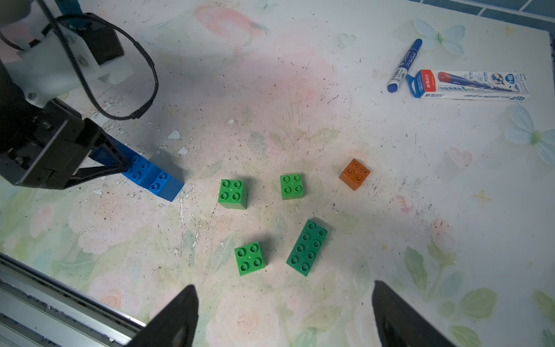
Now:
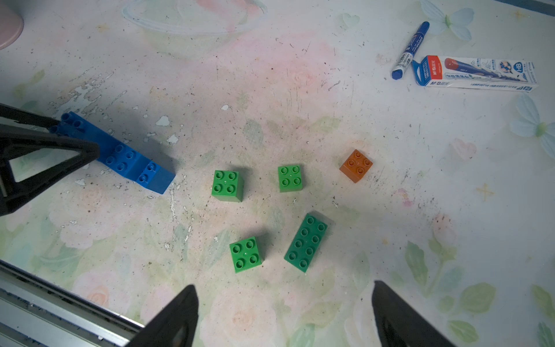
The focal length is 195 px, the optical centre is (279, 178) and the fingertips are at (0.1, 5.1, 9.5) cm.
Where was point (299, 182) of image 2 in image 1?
[300, 190]
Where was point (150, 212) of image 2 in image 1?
[160, 219]
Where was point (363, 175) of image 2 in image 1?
[362, 182]
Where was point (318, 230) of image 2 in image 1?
[318, 236]
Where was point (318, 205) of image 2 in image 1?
[319, 211]
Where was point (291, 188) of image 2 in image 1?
[293, 195]
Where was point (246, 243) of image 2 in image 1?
[249, 247]
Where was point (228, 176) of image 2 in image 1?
[234, 185]
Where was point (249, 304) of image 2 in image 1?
[253, 307]
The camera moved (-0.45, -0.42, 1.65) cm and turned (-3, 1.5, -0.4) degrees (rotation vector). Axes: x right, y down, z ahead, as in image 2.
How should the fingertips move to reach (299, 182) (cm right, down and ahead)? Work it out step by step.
In image 1: (300, 190)
Lens distortion: small
With the camera's turn undone = (300, 190) rotated by (3, -1.5, 0.4) degrees = (295, 180)
Shift in x = 295 - 299 = -4 px, too small to triangulate
Estimated depth ≈ 26.9 cm
Right of the camera ≈ 2.6 cm
Down from the camera ≈ 0.5 cm
From the fingertips = (right, down, depth) - fingertips = (2.6, 0.5, 26.9) - (0.1, 5.1, 9.5) = (2.5, -4.6, 17.4) cm
Between the fingers? no
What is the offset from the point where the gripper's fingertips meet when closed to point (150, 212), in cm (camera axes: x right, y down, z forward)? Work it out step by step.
In image 1: (160, 219)
Lens distortion: small
With the camera's turn undone = (160, 219) rotated by (3, -1.5, 0.4) degrees = (154, 208)
Shift in x = 154 - 150 = 4 px, too small to triangulate
Estimated depth ≈ 27.9 cm
Right of the camera ≈ -18.6 cm
Down from the camera ≈ 4.5 cm
From the fingertips = (right, down, depth) - fingertips = (-18.6, 4.5, 27.9) - (0.1, 5.1, 9.5) = (-18.7, -0.6, 18.4) cm
Between the fingers? no
